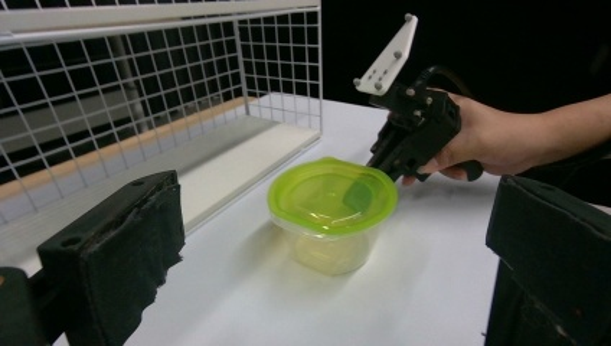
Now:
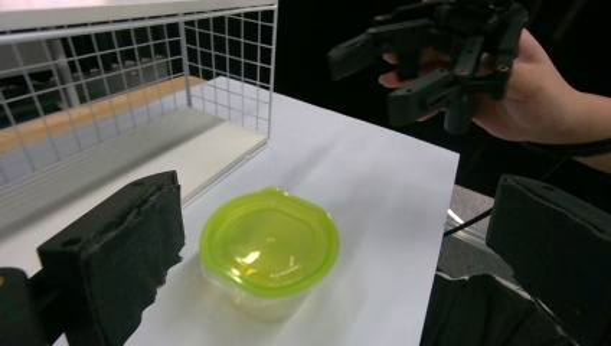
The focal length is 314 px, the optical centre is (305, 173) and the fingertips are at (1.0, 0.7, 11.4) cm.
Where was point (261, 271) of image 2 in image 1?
[325, 218]
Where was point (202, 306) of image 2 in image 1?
[268, 266]
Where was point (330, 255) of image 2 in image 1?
[389, 202]
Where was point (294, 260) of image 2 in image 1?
[355, 208]
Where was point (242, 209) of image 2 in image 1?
[304, 175]
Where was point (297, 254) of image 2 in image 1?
[357, 204]
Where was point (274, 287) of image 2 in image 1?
[338, 227]
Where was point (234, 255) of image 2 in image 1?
[299, 207]
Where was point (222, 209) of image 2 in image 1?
[285, 175]
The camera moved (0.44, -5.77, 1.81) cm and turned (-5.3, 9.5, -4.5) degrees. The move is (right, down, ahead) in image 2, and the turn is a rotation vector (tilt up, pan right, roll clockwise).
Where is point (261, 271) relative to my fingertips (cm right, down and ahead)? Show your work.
In image 1: (325, 218)
Lens distortion: small
With the camera's turn undone = (325, 218) rotated by (5.3, -9.5, 4.5) degrees = (270, 188)
Shift in y = 188 − 271 = -83 px
Pixels from centre = 188 − 173 = 15 px
Depth = (focal length × move down − pixels from centre × move ahead) / shift = (314 × (-5.77) − 15 × 1.81) / (-83) = (-1811.78 − 27.15) / (-83) = -1838.93 / (-83) = 22.2 cm
Right of the camera = (x − centre x) × depth / focal length = (261 − 305) × 22.2 / 314 = -3.1 cm
Down from the camera = (y − centre y) × depth / focal length = (271 − 173) × 22.2 / 314 = 6.9 cm
From the fingertips = (right, down, depth) − fingertips = (-3.1, 6.9, 22.2) − (1.0, 0.7, 11.4) = (-4.1, 6.2, 10.8) cm
Is that point where the fingertips would close? no
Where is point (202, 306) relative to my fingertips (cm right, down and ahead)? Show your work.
In image 1: (268, 266)
Lens distortion: small
With the camera's turn undone = (268, 266) rotated by (5.3, -9.5, 4.5) degrees = (209, 233)
Shift in y = 233 − 306 = -73 px
Pixels from centre = 233 − 173 = 60 px
Depth = (focal length × move down − pixels from centre × move ahead) / shift = (314 × (-5.77) − 60 × 1.81) / (-73) = (-1811.78 − 108.6) / (-73) = -1920.38 / (-73) = 26.3 cm
Right of the camera = (x − centre x) × depth / focal length = (202 − 305) × 26.3 / 314 = -8.6 cm
Down from the camera = (y − centre y) × depth / focal length = (306 − 173) × 26.3 / 314 = 11.1 cm
From the fingertips = (right, down, depth) − fingertips = (-8.6, 11.1, 26.3) − (1.0, 0.7, 11.4) = (-9.6, 10.4, 14.9) cm
Is that point where the fingertips would close? no
